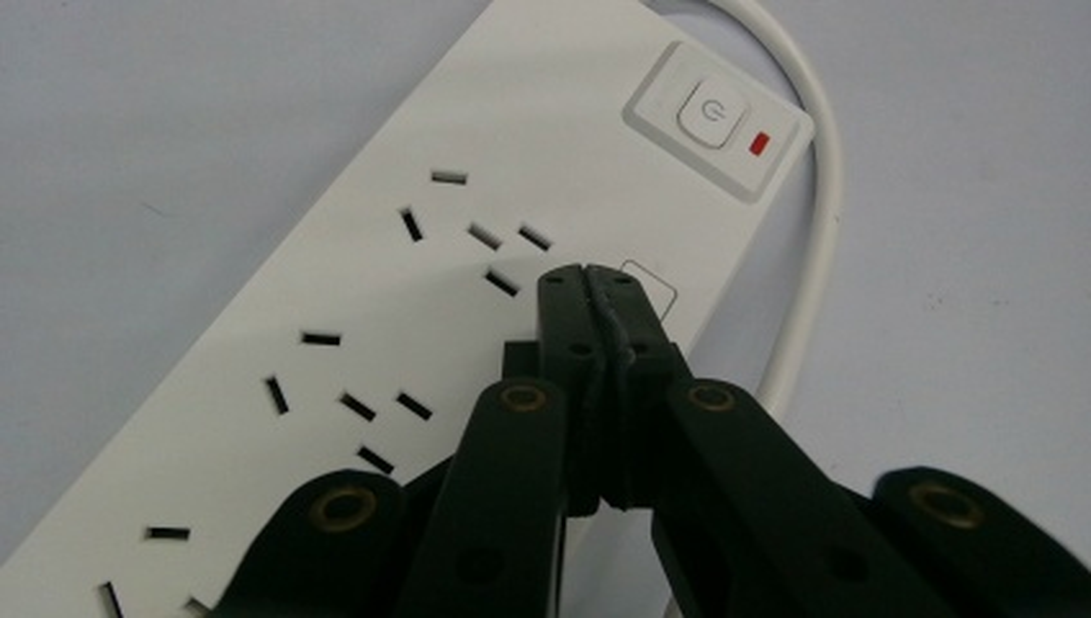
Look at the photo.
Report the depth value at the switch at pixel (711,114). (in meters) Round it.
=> ~0.13 meters
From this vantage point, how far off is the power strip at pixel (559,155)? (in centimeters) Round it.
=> ~13 centimeters
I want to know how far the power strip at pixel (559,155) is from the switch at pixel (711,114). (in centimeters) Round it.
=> ~4 centimeters
